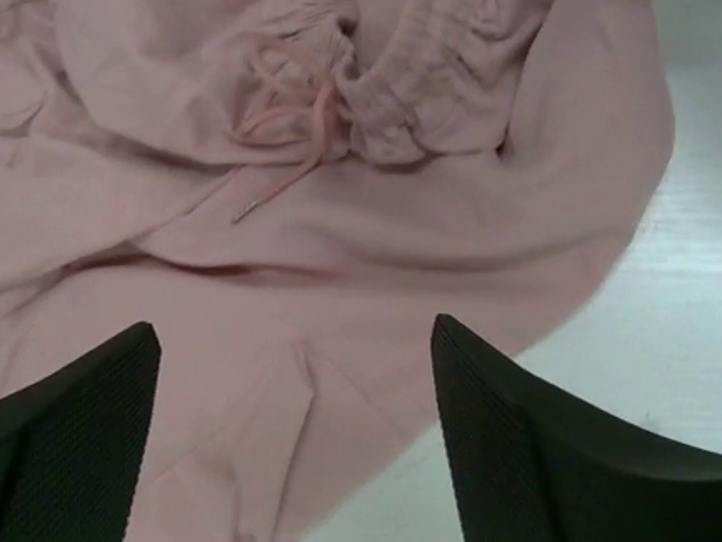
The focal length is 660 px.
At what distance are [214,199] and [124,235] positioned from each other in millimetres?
62

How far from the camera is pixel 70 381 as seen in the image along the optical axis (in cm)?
10.3

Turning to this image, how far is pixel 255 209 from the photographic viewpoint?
1.135ft

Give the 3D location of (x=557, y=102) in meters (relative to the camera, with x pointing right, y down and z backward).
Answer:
(0.089, -0.077, -0.302)

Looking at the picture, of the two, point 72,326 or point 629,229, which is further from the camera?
point 72,326

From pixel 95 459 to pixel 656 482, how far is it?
85mm

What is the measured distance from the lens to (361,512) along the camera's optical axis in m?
0.333

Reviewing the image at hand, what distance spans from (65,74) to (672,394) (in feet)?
1.269

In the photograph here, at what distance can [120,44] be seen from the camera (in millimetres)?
351

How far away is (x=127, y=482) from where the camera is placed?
12.3 cm

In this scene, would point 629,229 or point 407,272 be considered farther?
point 407,272

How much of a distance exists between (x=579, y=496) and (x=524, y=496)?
0.019 m

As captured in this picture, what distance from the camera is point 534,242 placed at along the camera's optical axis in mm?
303

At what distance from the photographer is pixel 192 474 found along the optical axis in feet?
1.155

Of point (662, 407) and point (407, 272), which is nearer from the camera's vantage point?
point (662, 407)

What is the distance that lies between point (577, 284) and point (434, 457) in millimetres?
107

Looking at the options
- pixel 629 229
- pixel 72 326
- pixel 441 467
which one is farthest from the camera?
pixel 72 326

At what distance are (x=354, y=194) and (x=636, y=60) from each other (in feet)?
0.469

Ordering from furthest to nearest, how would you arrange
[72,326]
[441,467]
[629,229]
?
[72,326]
[441,467]
[629,229]

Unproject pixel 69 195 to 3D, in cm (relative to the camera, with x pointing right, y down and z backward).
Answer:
(-18.0, -4.6, -39.1)

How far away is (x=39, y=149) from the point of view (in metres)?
0.408

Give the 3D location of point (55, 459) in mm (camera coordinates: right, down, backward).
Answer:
(-43, 27, -90)

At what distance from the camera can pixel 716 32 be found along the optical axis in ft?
0.993
